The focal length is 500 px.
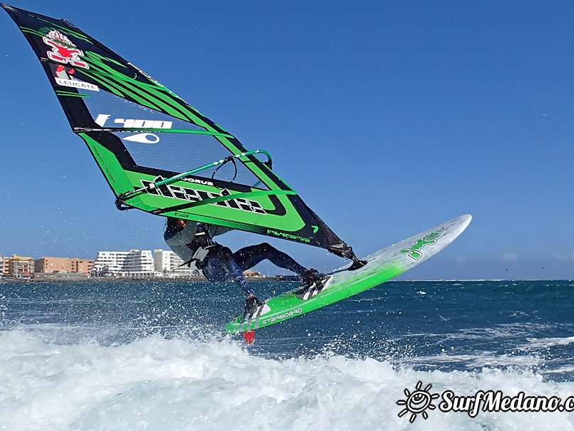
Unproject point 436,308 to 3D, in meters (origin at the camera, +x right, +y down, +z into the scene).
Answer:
(5.61, 3.51, 18.95)

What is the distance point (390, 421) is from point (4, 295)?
3874cm

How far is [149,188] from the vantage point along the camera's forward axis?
4.52 m

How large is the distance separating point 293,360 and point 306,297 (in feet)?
2.26

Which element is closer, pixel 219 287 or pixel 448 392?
pixel 448 392

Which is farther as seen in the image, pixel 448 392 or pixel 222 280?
pixel 222 280

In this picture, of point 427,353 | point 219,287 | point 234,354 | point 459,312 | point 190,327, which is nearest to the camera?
point 234,354

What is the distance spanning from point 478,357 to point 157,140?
5.78 meters

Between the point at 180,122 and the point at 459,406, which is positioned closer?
the point at 459,406

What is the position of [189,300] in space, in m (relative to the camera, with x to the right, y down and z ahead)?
(-6.05, 5.23, 31.19)

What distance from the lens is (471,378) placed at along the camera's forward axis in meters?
4.09

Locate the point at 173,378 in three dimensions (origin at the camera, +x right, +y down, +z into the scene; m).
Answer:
(-0.85, 1.22, 3.77)

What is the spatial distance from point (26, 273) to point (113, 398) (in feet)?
275

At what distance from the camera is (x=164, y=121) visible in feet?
16.9

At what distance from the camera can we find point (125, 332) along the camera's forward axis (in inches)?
385

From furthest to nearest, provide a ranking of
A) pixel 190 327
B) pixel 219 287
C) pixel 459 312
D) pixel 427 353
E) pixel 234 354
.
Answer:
pixel 219 287 → pixel 459 312 → pixel 190 327 → pixel 427 353 → pixel 234 354

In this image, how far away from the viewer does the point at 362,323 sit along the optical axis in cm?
1345

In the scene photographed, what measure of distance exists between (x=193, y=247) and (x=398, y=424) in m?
2.86

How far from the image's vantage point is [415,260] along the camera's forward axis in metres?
5.22

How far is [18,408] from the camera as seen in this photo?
3.18 meters

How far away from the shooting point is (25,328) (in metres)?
10.8

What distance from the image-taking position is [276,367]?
4196mm

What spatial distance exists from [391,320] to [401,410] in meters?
11.5
